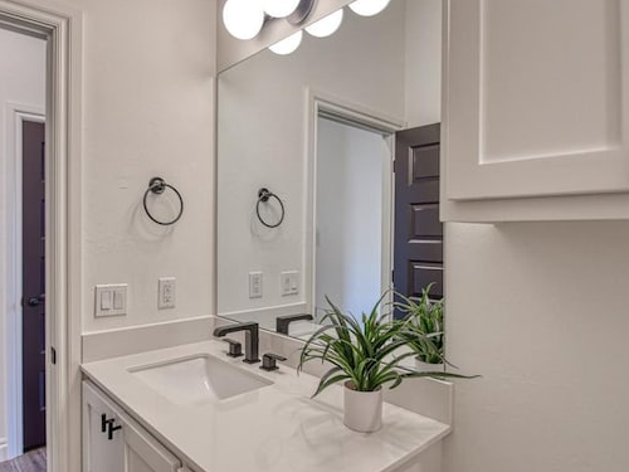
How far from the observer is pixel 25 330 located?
2.27 meters

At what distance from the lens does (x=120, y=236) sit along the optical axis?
148 cm

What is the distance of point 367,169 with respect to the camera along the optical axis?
1.34 meters

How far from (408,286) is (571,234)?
0.42 metres

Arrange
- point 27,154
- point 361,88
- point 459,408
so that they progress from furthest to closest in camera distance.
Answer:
point 27,154, point 361,88, point 459,408

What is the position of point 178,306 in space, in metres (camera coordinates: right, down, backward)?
(-0.54, 0.28, -1.65)

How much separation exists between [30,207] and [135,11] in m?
1.38

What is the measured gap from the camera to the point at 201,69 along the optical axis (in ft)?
5.62

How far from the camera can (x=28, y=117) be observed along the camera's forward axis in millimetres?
2247

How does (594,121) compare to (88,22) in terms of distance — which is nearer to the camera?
(594,121)

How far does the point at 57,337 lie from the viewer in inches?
54.0

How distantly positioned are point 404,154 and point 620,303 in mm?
594

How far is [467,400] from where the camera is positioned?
104 centimetres

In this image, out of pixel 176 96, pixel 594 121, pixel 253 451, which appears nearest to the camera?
pixel 594 121

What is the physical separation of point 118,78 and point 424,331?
52.1 inches

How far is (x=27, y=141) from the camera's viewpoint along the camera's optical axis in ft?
7.38

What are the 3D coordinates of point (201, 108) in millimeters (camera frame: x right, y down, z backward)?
(-468, -526, -1714)

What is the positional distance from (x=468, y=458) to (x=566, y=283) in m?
0.47

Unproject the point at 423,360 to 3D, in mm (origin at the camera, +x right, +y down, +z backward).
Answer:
(271, 313, -1102)

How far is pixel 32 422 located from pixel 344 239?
220cm

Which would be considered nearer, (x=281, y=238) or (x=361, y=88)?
(x=361, y=88)

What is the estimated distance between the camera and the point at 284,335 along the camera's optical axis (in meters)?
1.50

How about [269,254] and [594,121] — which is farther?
[269,254]
